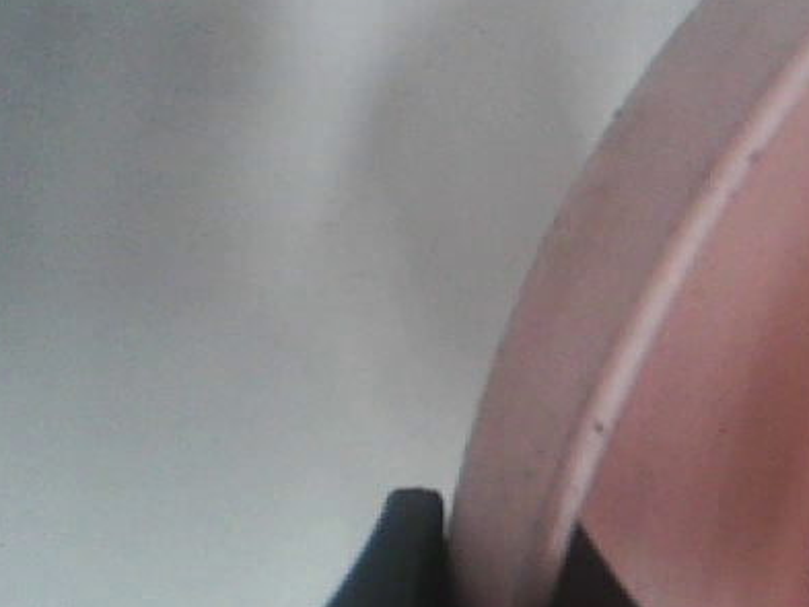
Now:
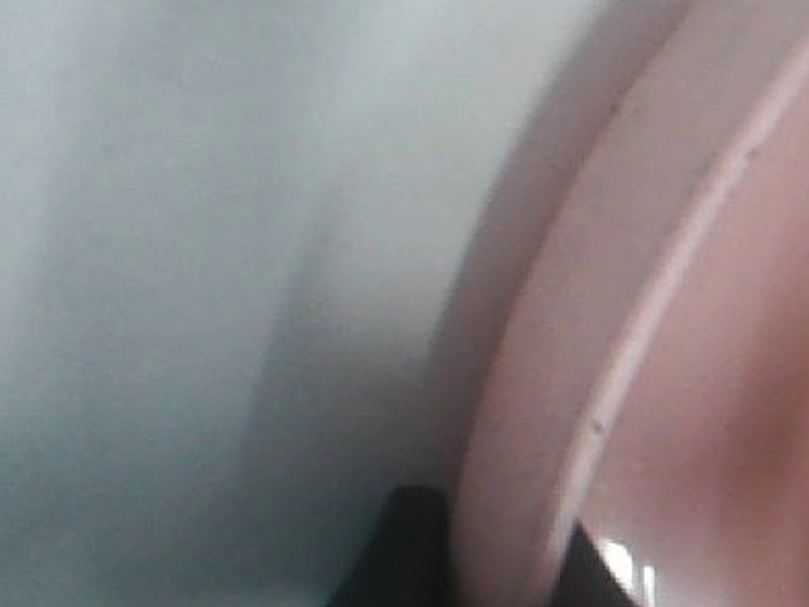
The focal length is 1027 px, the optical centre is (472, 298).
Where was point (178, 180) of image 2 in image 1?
[59, 71]
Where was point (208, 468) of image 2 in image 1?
[85, 252]
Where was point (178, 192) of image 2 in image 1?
[59, 78]
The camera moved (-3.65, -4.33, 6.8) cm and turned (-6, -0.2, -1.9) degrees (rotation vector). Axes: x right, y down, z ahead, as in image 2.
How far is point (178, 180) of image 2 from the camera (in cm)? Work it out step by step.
Same point in image 1: (59, 71)
Lens distortion: small
With the camera's turn undone = (59, 71) rotated by (6, 0.2, 1.9) degrees = (61, -59)
Disparity in y = -59 - 180 = -239 px
Pixels from centre = -59 - 298 = -357 px
Depth = (focal length * move down - pixels from centre * move ahead) / disparity = (1027 * (-4.33) - (-357) * 6.8) / (-239) = (-4446.91 - (-2427.6)) / (-239) = -2019.31 / (-239) = 8.4 cm
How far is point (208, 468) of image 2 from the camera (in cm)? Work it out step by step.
Same point in image 1: (85, 252)
Lens distortion: small
With the camera's turn undone = (85, 252) rotated by (6, 0.2, 1.9) degrees = (88, 131)
Disparity in y = 131 - 468 = -337 px
Pixels from centre = 131 - 298 = -167 px
Depth = (focal length * move down - pixels from centre * move ahead) / disparity = (1027 * (-4.33) - (-167) * 6.8) / (-337) = (-4446.91 - (-1135.6)) / (-337) = -3311.31 / (-337) = 9.8 cm
